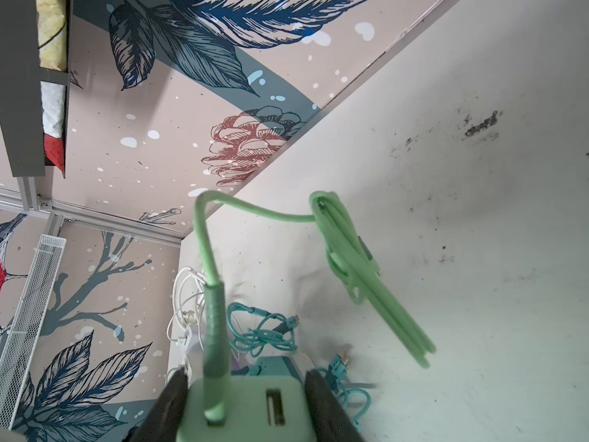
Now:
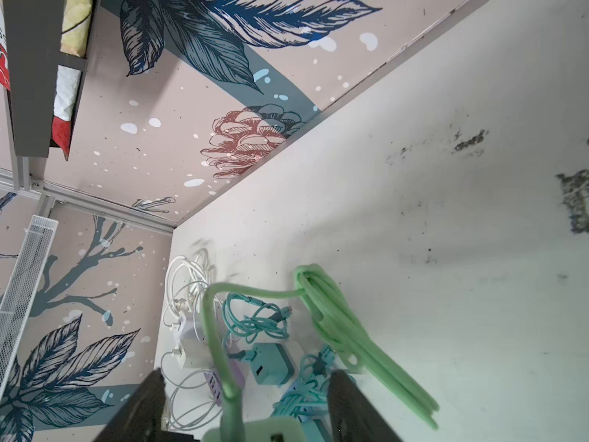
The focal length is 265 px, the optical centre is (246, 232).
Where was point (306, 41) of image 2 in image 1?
[299, 37]
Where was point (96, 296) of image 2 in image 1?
[107, 312]
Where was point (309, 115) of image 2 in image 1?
[309, 114]
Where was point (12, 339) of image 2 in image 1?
[25, 358]
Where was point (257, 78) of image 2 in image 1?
[251, 81]
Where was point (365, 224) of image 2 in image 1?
[371, 223]
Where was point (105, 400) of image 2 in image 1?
[119, 417]
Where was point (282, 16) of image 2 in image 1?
[272, 14]
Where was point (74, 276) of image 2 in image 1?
[84, 293]
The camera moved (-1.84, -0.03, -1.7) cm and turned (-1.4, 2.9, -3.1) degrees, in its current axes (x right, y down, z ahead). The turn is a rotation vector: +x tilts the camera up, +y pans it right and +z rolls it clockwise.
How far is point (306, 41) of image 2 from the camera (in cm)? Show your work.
Match in image 1: (299, 37)
Lens distortion: small, but non-square pixels can throw off triangulation
Estimated depth ~ 37.7 cm
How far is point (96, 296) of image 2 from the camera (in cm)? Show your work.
Match in image 1: (107, 312)
Lens distortion: small
With the camera's turn undone = (107, 312) rotated by (1.4, -2.9, 3.1) degrees = (86, 299)
Shift in x = 86 - 96 = -10 px
Pixels from centre = 86 - 246 = -160 px
Depth = (focal length * move right - pixels from centre * move ahead) / shift = (265 * (-1.84) - (-160) * (-1.7)) / (-10) = (-487.6 - 272) / (-10) = -759.6 / (-10) = 76.0 cm
